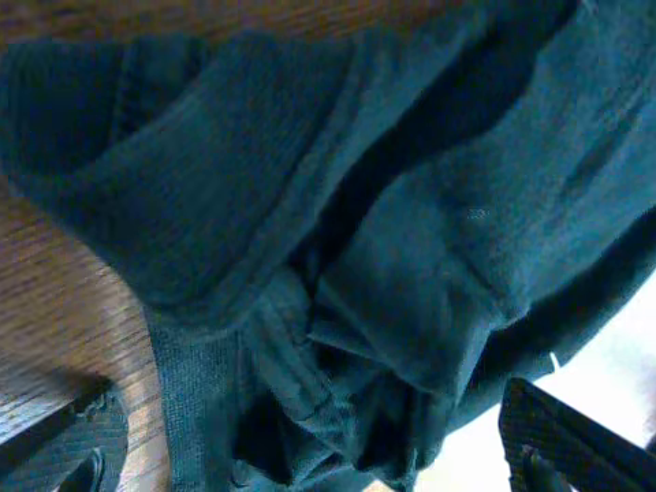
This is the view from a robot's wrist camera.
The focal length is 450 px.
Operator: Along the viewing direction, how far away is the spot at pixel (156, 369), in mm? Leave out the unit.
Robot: 98
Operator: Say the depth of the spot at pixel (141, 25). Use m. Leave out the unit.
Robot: 0.073
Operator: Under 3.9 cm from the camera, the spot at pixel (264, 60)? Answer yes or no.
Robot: No
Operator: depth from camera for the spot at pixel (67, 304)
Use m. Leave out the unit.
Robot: 0.083
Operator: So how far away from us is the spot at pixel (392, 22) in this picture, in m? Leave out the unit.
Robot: 0.099
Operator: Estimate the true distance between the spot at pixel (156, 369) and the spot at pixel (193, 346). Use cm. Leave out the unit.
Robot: 1.0
